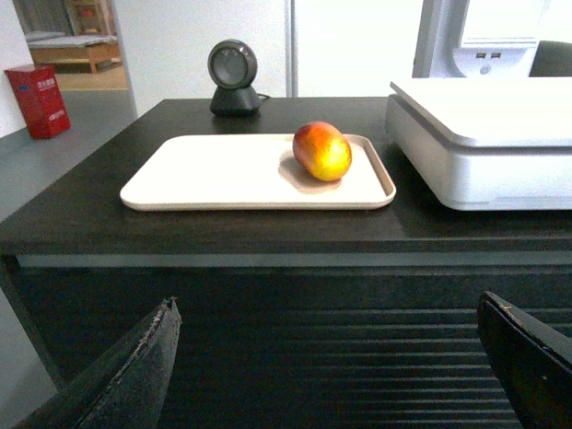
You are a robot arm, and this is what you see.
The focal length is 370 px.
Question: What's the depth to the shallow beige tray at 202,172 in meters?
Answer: Seen from the camera, the shallow beige tray at 202,172 lies at a depth of 0.481 metres.

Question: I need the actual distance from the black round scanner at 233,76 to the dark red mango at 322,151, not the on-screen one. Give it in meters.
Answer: In the real scene, the black round scanner at 233,76 and the dark red mango at 322,151 are separated by 0.368 metres, point to point.

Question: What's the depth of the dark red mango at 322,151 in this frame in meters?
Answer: Relative to the camera, the dark red mango at 322,151 sits at a depth of 0.419 metres.

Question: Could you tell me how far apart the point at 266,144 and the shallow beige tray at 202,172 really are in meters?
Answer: A string stretched from the point at 266,144 to the shallow beige tray at 202,172 would measure 0.124 metres.

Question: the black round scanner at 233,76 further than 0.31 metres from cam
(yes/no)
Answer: Yes.

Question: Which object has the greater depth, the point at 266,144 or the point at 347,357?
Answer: Of the two, the point at 266,144 and the point at 347,357, the farther is the point at 266,144.

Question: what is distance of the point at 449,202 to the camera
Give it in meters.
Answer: From the viewpoint of this photo, the point at 449,202 is 0.350 metres away.

